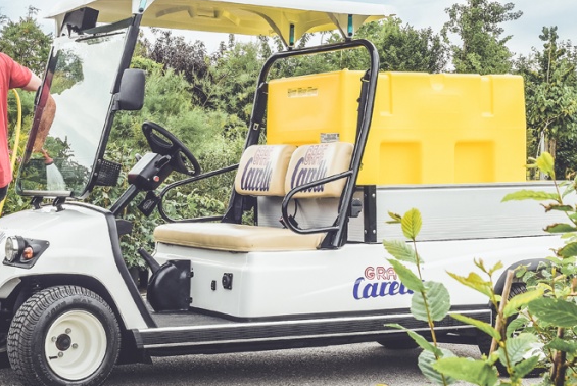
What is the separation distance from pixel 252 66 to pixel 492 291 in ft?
60.0

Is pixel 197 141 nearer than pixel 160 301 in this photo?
No

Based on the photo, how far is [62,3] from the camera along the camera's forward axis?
20.4ft

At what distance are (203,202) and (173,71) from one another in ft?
27.8

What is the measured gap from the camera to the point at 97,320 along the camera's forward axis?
5301mm

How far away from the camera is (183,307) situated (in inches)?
235

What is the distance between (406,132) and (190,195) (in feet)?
12.7

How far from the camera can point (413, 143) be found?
20.9 ft

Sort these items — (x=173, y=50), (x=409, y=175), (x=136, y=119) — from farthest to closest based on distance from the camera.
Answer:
(x=173, y=50) → (x=136, y=119) → (x=409, y=175)

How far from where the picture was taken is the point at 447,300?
55.4 inches

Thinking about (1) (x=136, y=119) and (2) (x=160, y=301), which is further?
(1) (x=136, y=119)

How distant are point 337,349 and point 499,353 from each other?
5.78 m

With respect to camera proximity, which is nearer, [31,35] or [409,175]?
[409,175]

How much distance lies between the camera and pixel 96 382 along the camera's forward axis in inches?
208

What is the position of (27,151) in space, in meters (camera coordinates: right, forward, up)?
(-1.63, 6.32, 0.26)

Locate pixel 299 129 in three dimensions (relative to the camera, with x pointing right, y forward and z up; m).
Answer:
(0.07, 6.68, 0.41)

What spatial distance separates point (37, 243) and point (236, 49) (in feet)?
52.7

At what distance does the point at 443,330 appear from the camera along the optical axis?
614cm

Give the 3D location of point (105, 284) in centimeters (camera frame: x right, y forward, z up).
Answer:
(-96, 538, -48)

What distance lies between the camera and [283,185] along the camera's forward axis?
662 centimetres

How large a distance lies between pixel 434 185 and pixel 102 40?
212 cm

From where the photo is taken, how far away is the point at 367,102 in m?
5.95

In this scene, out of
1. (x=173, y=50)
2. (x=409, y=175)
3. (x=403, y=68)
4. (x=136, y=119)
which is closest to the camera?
(x=409, y=175)
